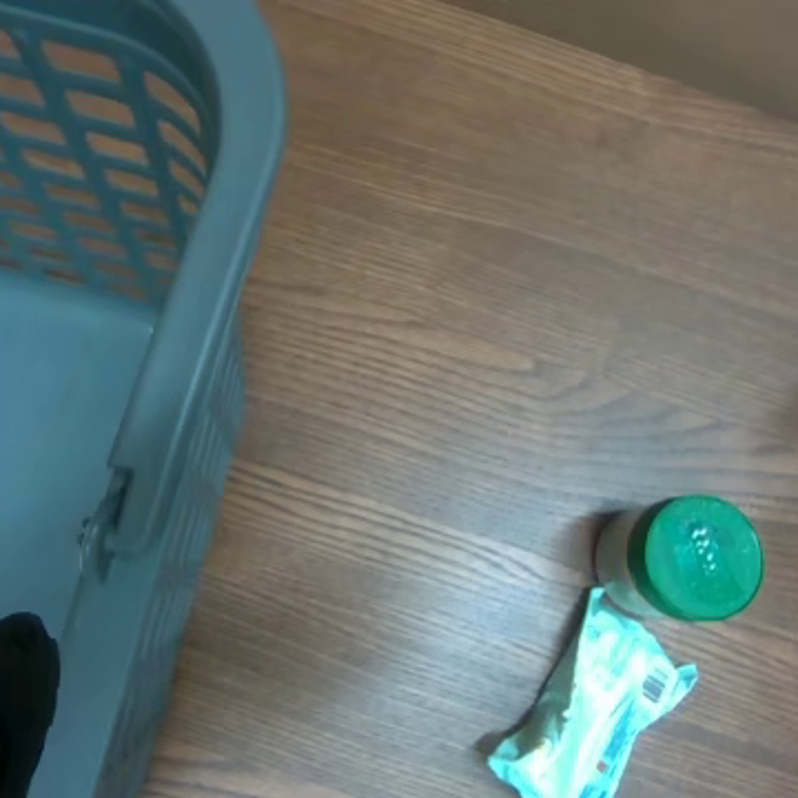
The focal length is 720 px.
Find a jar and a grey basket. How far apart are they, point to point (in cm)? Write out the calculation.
Jar: at (681, 546), depth ≈ 37.3 cm
Grey basket: at (5, 156), depth ≈ 30.5 cm
Gap across the image ≈ 35.9 cm
Depth gap = 37.3 - 30.5 = 6.8 cm
Straight-line distance = √(gap across the image² + depth gap²) = √(35.9² + 6.8²) = 36.5 cm
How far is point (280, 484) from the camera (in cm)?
44.4
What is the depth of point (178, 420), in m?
0.171
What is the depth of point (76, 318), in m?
0.424
